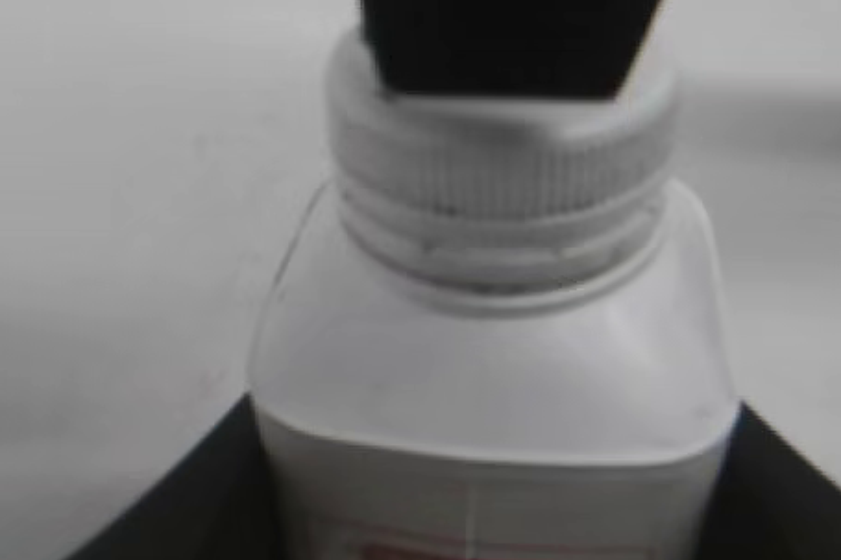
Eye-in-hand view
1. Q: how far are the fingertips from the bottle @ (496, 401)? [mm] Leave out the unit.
28
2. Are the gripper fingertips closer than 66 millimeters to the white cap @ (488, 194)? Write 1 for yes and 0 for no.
1
